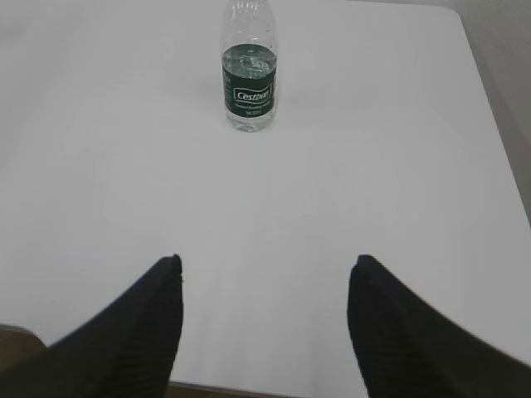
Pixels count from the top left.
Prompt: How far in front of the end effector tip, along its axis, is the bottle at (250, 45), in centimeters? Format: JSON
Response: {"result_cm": 32.0}

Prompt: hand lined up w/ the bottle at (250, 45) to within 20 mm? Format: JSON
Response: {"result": false}

